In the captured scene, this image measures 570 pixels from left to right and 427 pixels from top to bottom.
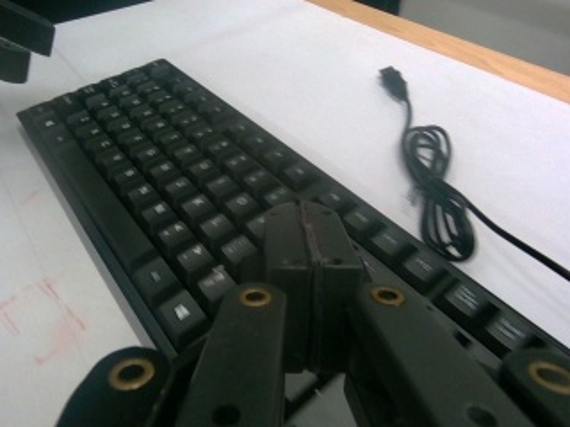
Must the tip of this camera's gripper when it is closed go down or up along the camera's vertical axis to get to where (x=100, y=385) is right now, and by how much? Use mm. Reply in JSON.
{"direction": "down", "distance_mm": 18}

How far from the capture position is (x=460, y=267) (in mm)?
208

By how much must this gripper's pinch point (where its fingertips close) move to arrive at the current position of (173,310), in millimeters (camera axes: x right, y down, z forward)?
(-50, 35, 51)

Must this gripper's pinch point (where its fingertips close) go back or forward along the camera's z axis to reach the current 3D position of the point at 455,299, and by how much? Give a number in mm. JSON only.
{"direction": "forward", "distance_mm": 55}

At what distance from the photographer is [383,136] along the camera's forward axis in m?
0.29

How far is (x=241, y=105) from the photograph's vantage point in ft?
1.02

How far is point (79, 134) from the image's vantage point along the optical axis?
0.825 ft

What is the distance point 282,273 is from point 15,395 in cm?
15.1

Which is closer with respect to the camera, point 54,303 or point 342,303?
point 342,303

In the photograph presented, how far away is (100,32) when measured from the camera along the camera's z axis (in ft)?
1.34

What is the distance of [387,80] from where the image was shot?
1.099 ft

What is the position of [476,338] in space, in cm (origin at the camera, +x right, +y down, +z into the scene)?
(7.8, 5.1, 16.2)

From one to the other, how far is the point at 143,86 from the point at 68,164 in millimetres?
94

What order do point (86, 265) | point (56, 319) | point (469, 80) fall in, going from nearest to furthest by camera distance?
point (56, 319) < point (86, 265) < point (469, 80)

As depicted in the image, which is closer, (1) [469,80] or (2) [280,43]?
(1) [469,80]

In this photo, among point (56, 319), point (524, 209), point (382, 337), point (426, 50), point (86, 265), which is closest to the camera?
point (382, 337)

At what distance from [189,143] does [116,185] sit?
0.06m

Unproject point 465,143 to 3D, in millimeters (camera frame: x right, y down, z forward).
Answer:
(129, -51, 285)

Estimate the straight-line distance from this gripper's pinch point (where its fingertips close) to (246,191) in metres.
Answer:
0.11

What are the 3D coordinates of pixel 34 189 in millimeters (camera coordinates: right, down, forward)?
(-162, -16, 241)

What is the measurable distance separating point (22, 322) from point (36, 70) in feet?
0.92

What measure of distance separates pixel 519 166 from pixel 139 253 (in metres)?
0.25

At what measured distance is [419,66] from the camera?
36.6cm

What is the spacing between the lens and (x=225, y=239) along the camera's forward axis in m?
0.19

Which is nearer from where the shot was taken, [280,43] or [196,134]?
[196,134]

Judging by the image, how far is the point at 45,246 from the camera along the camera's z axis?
0.685ft
